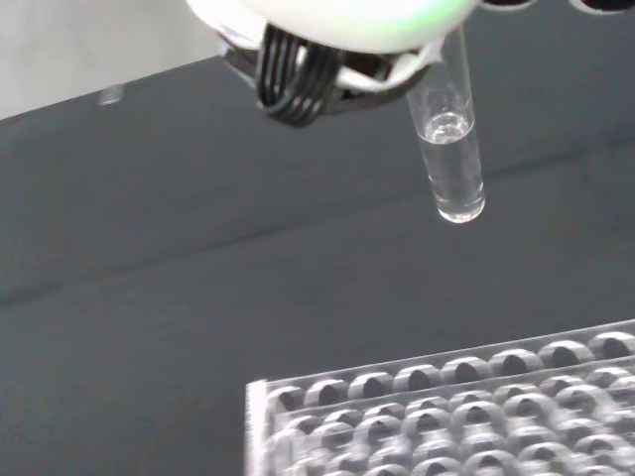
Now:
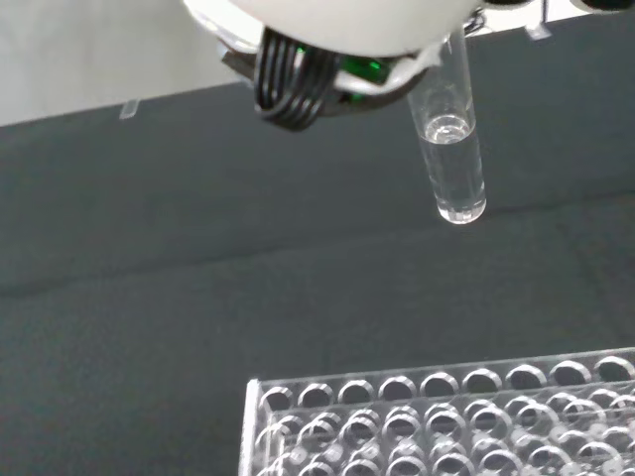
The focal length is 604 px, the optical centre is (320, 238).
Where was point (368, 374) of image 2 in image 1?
[387, 364]
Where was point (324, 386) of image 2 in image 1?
[340, 381]
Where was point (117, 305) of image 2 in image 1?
[113, 305]
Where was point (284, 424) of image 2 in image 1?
[296, 427]
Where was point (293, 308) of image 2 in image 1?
[300, 295]
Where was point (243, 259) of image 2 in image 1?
[244, 245]
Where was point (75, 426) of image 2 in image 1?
[74, 441]
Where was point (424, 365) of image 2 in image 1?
[449, 348]
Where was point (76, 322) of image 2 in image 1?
[71, 327]
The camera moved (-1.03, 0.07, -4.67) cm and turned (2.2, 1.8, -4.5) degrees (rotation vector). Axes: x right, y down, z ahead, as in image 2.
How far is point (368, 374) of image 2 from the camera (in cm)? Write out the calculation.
Match in image 1: (387, 364)
Lens distortion: small
Without the rotation = (387, 364) rotated by (-2.2, -1.8, 4.5) degrees = (357, 392)
Disparity in y = 392 - 374 = 18 px
Pixels from centre = 392 - 238 = 154 px
Depth = (focal length * move down - pixels from centre * move ahead) / disparity = (604 * 0.07 - 154 * (-4.67)) / 18 = (42.28 - (-719.18)) / 18 = 761.46 / 18 = 42.3 cm
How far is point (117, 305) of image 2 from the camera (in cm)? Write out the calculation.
Match in image 1: (113, 305)
Lens distortion: small
Without the rotation = (113, 305) rotated by (-2.2, -1.8, 4.5) degrees = (85, 312)
Disparity in x = 85 - 117 = -32 px
Pixels from centre = 85 - 320 = -235 px
Depth = (focal length * move right - pixels from centre * move ahead) / disparity = (604 * (-1.03) - (-235) * (-4.67)) / (-32) = (-622.12 - 1097.45) / (-32) = -1719.57 / (-32) = 53.7 cm
